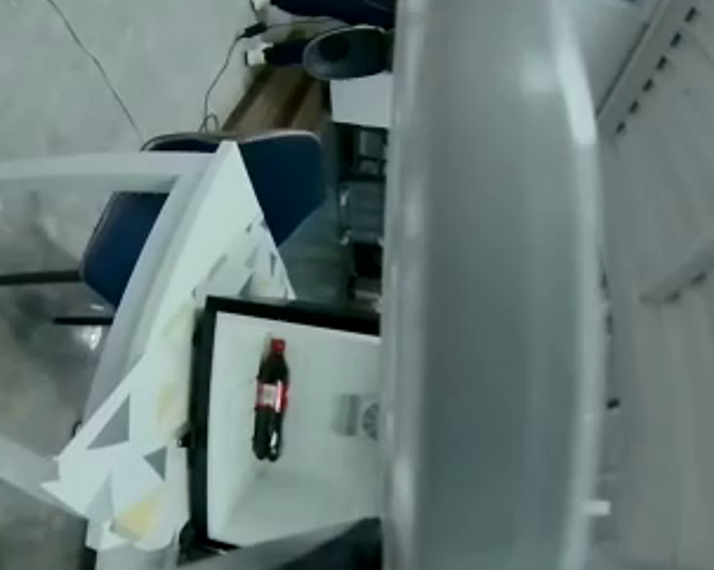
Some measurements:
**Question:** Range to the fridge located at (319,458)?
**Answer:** approx. 74.7 centimeters

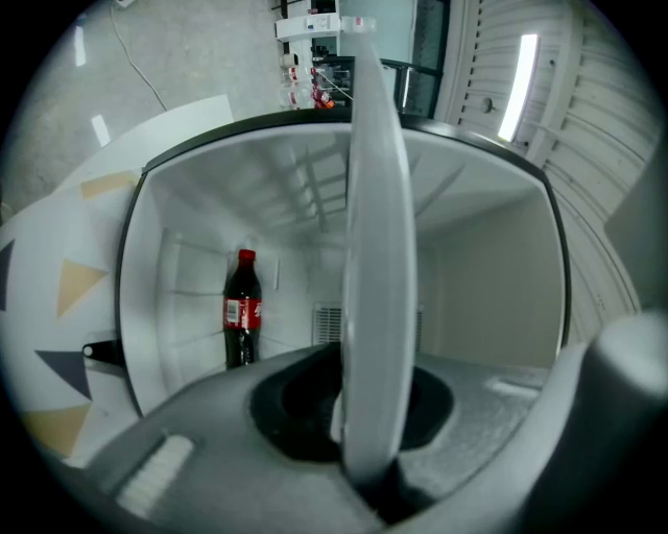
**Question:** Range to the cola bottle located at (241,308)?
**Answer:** approx. 22.4 centimeters

